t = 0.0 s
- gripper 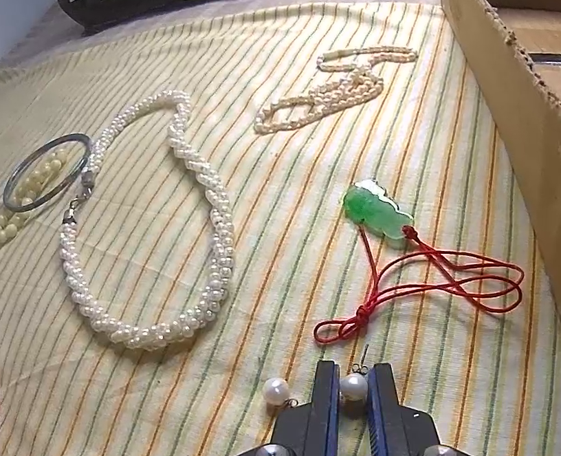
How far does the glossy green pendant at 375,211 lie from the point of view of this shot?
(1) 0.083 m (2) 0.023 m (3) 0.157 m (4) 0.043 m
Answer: (3)
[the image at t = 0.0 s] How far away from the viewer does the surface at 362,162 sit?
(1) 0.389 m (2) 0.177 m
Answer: (2)
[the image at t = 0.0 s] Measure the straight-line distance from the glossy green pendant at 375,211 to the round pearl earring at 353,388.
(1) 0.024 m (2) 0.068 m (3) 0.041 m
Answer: (2)
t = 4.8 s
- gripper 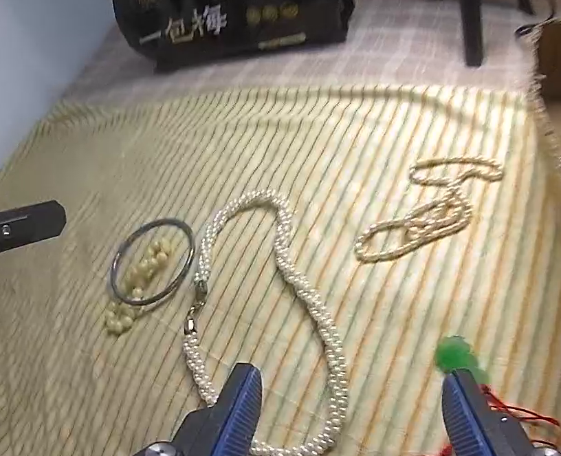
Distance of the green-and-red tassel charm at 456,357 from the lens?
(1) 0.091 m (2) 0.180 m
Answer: (2)
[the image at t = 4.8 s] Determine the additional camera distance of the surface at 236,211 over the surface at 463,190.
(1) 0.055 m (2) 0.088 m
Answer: (1)
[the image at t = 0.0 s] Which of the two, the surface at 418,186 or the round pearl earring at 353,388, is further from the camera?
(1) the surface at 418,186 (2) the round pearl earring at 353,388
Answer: (1)
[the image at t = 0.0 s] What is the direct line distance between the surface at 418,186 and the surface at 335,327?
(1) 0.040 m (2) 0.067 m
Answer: (2)
